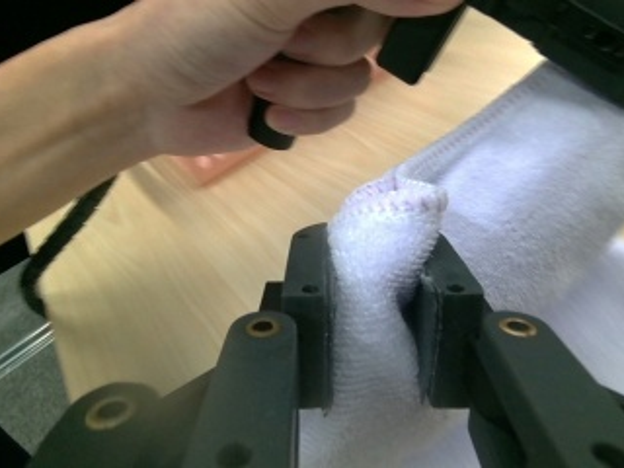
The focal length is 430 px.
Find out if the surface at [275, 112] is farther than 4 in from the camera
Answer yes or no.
Yes
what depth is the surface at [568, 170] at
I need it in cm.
Somewhere near 10.7 cm.
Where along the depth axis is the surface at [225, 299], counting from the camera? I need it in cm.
The surface at [225, 299] sits about 26.7 cm away.
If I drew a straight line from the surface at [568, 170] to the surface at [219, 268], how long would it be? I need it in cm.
My estimate is 22.6 cm.
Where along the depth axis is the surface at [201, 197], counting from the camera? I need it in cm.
Around 35.5 cm.
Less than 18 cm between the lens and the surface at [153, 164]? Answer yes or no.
No
